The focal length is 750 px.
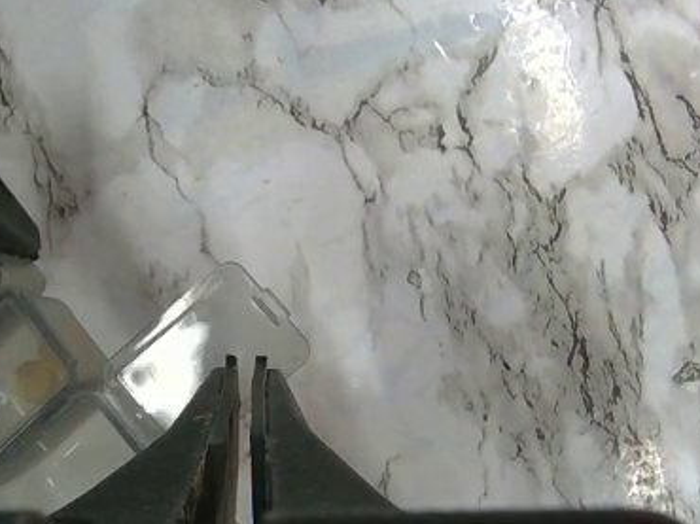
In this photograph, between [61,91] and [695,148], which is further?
[61,91]

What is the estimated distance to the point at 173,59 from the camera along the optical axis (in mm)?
212

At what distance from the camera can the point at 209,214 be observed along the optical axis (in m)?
0.212

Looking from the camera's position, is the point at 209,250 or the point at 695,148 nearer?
the point at 695,148

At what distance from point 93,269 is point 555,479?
14.4cm

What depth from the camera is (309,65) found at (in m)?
0.204

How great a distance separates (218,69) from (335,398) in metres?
0.098

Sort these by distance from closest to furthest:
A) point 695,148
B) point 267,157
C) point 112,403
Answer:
1. point 112,403
2. point 695,148
3. point 267,157

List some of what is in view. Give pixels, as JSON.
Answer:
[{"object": "clear lid", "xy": [216, 328]}]

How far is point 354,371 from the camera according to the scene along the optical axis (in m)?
0.205

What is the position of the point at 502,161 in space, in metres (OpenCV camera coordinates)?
(0.038, -0.025, 0.194)

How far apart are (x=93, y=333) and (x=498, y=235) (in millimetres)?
122

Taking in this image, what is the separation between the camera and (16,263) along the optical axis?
16.4cm

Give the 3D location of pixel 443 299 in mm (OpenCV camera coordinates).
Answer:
(24, 10, 199)

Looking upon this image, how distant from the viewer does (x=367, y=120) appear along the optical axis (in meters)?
0.201

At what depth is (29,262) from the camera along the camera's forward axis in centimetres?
17.0

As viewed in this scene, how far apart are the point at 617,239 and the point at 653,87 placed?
0.121ft

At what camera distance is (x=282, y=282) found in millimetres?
208
